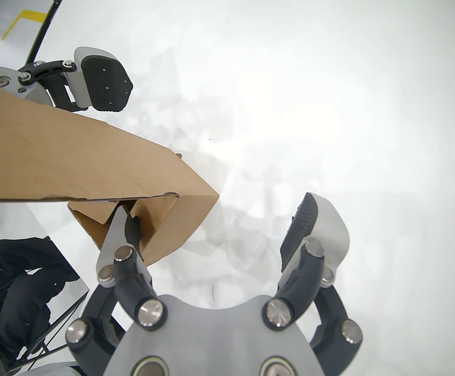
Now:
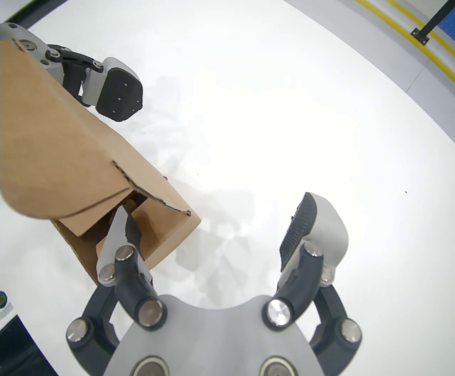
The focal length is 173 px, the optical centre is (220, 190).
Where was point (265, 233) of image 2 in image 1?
[304, 187]
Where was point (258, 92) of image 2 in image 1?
[256, 14]
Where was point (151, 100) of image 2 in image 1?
[146, 79]
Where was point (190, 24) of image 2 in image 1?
out of view
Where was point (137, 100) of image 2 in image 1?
[124, 81]
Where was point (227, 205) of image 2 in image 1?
[251, 166]
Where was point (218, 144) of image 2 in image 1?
[224, 99]
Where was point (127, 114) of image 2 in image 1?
[123, 99]
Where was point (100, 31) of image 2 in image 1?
[84, 33]
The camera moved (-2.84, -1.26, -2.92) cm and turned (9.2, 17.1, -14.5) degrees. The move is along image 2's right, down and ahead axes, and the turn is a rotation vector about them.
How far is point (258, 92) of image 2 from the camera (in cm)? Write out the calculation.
In image 1: (256, 14)
Lens distortion: too large to triangulate
Depth by eye ~ 23.8 cm
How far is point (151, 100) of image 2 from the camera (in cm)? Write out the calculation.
In image 1: (146, 79)
Lens distortion: too large to triangulate
Depth by eye ~ 23.7 cm
